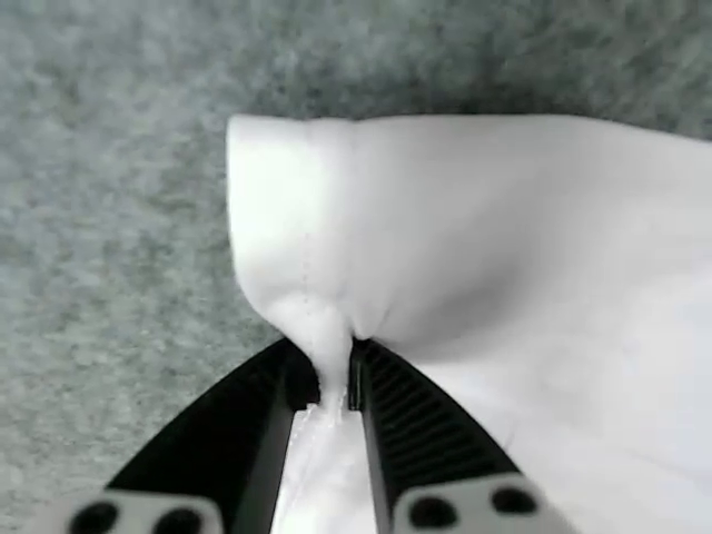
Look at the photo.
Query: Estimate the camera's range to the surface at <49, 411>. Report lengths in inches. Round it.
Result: Around 5 in.
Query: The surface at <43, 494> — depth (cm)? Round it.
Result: Roughly 14 cm.
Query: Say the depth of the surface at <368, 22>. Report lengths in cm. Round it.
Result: Depth: 6 cm.
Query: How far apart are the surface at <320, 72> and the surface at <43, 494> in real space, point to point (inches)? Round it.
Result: I'd say 6 in.
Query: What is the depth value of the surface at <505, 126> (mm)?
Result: About 83 mm from the camera.
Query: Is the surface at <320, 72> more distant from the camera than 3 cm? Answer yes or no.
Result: yes
